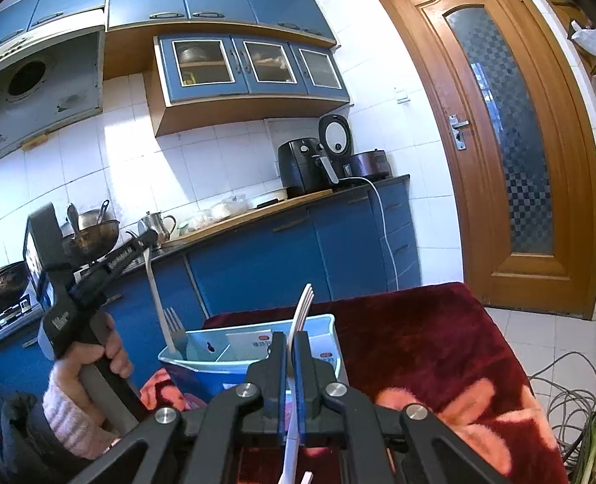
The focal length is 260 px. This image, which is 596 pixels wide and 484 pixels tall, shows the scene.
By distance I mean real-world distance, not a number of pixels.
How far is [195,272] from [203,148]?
78.6cm

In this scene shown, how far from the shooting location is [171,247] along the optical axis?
0.716 m

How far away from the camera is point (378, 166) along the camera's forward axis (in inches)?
51.79

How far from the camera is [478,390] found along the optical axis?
0.656 feet

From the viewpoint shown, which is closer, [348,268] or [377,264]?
[348,268]

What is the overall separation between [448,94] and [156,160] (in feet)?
4.757

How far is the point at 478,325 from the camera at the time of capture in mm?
292

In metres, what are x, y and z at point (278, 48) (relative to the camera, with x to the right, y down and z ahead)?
(-0.089, -1.051, 1.128)

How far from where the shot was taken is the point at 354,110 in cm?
147.3

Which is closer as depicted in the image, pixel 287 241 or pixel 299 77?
pixel 287 241

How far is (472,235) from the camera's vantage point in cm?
115.4

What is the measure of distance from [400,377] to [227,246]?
1.971ft

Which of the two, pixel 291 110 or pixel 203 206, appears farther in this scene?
pixel 291 110

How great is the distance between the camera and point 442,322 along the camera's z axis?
33.7cm

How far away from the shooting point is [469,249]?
118.4cm

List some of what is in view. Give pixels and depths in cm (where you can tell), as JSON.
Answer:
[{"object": "blue organizer bin", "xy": [244, 352], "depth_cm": 26.5}, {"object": "white fork", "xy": [302, 313]}]

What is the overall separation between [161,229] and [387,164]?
119.3 centimetres

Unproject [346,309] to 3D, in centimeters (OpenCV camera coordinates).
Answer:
(9.1, 12.6, 47.7)
